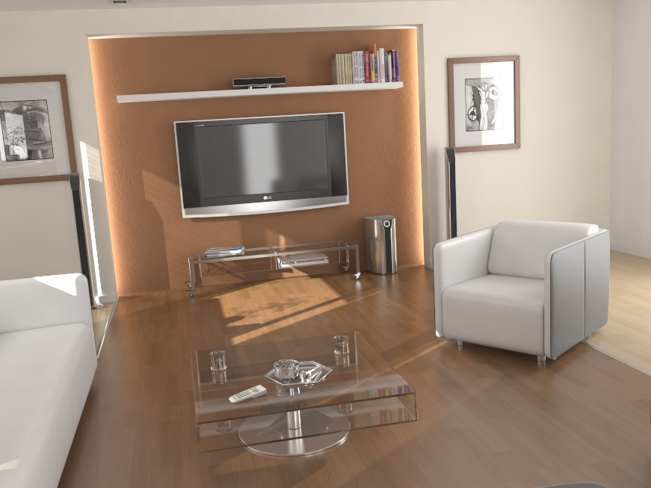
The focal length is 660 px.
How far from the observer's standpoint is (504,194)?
661 cm

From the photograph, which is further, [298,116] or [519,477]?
[298,116]

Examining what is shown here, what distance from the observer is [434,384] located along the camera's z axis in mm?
3591

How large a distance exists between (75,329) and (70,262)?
2.31 m

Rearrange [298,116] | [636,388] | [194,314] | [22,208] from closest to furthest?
[636,388], [194,314], [22,208], [298,116]

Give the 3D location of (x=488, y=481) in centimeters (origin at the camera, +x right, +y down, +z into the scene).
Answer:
(63, 92, 259)

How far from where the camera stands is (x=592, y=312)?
4090 mm

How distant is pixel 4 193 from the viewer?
220 inches

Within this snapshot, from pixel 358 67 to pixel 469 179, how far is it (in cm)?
153

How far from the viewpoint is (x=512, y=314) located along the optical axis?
3808 mm

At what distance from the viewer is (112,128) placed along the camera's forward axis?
593 centimetres

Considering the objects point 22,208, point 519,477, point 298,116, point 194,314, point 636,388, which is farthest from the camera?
point 298,116

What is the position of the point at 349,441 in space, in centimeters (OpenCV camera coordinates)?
(11, 89, 298)

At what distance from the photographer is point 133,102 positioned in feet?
19.5

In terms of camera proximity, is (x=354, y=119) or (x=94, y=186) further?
(x=354, y=119)

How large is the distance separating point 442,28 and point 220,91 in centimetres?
215

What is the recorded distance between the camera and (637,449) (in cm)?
278

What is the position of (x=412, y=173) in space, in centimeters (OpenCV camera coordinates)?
(87, -71, 663)

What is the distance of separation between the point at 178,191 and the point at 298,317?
1.91 metres

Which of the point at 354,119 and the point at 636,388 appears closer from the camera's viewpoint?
the point at 636,388

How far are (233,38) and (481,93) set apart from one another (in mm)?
2402

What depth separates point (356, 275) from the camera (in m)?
6.19

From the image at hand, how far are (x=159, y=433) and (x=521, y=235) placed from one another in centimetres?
260
